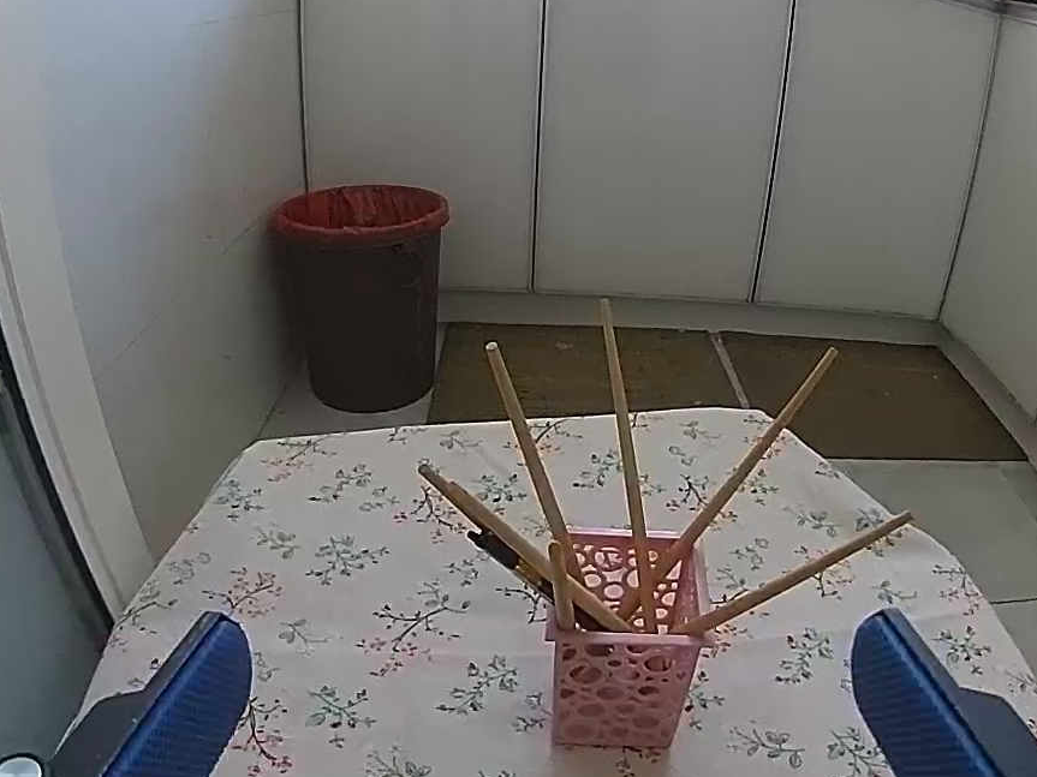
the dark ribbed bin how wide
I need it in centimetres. 21.6
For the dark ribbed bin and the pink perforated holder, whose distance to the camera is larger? dark ribbed bin
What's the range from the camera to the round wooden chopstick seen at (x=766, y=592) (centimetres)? 29.4
